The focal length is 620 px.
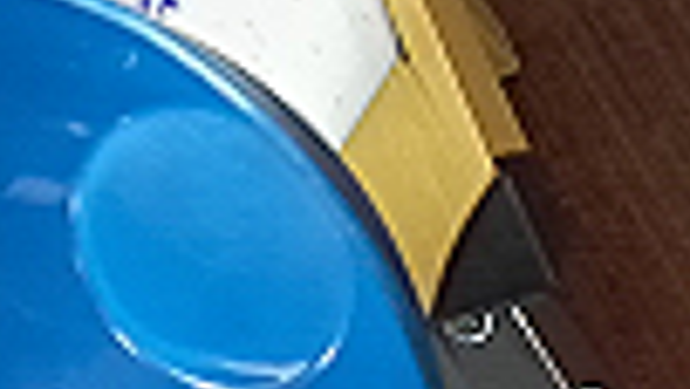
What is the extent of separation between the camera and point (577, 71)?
0.91 m

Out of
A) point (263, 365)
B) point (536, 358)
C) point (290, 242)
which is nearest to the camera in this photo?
point (290, 242)

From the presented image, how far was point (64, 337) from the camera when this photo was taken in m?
0.19

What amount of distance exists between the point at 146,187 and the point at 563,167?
0.86 metres

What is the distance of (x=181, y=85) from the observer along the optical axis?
13.5 cm

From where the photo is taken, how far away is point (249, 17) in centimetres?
26.3

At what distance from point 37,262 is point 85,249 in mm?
15

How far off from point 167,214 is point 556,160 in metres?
0.86

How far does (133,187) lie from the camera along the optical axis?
0.17m

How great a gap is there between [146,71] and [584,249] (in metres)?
0.90

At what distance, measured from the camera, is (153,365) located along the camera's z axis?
7.58 inches

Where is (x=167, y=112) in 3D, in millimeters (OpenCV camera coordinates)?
(-43, -20, 147)

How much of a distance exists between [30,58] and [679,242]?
0.92m

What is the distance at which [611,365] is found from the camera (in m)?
0.94

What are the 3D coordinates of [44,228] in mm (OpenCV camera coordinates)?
(-91, 10, 182)

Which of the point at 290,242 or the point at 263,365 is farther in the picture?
the point at 263,365

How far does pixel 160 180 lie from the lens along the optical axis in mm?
163

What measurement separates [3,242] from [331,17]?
0.483 feet

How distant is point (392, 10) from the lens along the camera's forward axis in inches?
9.07

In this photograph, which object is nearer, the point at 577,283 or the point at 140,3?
the point at 140,3

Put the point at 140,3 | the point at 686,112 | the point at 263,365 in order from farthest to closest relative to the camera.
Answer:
the point at 686,112, the point at 140,3, the point at 263,365

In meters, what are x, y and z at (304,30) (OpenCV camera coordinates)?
(-0.017, -0.068, 0.253)

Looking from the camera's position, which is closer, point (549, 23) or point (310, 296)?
point (310, 296)
